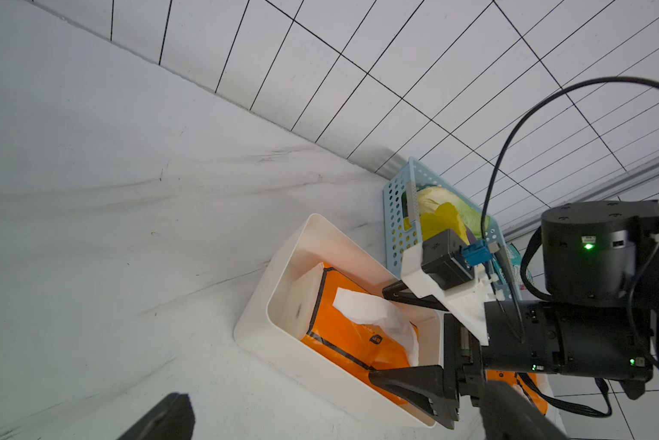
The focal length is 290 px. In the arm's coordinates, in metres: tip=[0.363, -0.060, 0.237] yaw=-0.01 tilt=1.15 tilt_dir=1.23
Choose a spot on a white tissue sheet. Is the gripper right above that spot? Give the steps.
White tissue sheet: pixel (364, 309)
Going straight down, the gripper lands at: (170, 424)
Gap right in the picture ≈ 0.136 m
Gap up in the picture ≈ 0.092 m
Picture right, in the arm's axes = (cos(yaw), sin(yaw)) = (cos(-0.01), sin(-0.01)) = (1.000, -0.010)
Picture up, in the arm's axes = (-sin(yaw), cos(yaw)) = (0.010, 1.000)
Move = gap right × picture right + gap up × picture up = 0.136 × (1.000, -0.010) + 0.092 × (0.010, 1.000) = (0.137, 0.091) m
Goal = tip + move = (0.363, -0.060) + (0.137, 0.091) = (0.500, 0.031) m
Length of the move = √(0.137² + 0.091²) = 0.164 m
Lined up (within 0.02 m)? 0.164 ≥ 0.02, so no
